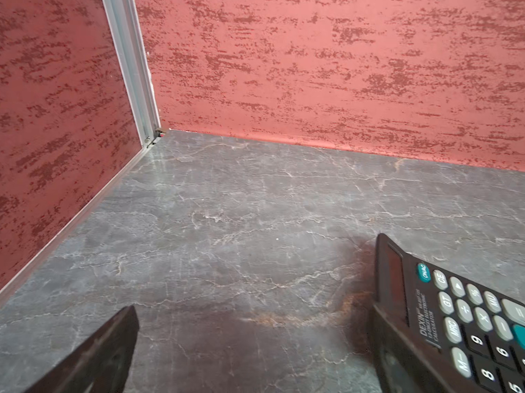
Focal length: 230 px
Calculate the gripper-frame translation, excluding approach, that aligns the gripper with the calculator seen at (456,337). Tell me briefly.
15.6 cm right and 8.6 cm down should do it.

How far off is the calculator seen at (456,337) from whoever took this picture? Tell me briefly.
Looks like 17.4 cm.

